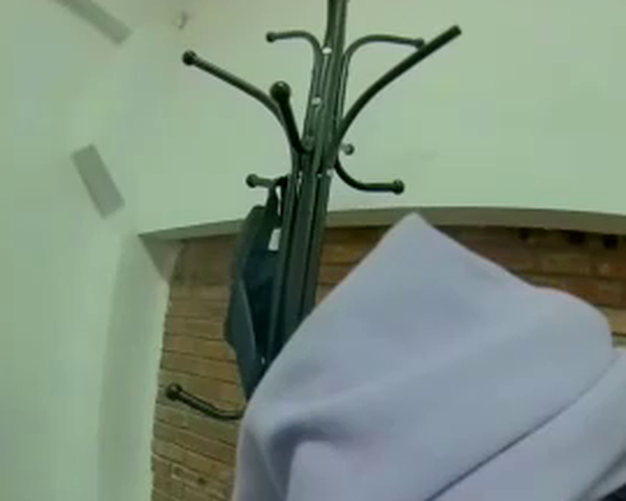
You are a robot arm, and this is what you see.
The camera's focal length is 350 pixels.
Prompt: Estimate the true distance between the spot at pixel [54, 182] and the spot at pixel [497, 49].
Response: Roughly 1210 mm.

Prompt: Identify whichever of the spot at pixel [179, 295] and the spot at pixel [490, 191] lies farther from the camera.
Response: The more distant is the spot at pixel [179, 295].

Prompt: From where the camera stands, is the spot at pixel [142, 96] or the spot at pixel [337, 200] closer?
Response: That would be the spot at pixel [337, 200].

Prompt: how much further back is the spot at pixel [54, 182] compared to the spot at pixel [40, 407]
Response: The spot at pixel [54, 182] sits 160 mm further back.

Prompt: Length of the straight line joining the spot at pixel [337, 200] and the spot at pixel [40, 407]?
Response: Estimated: 1008 mm.

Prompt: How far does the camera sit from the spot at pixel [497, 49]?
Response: Approximately 720 mm.

